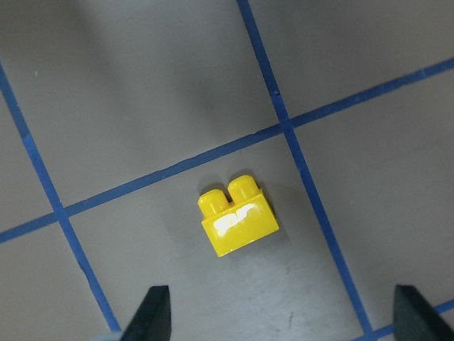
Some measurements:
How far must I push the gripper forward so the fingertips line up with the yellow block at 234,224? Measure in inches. 6.8 inches
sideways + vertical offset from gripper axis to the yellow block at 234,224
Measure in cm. Left by 3.3 centimetres, down by 2.1 centimetres
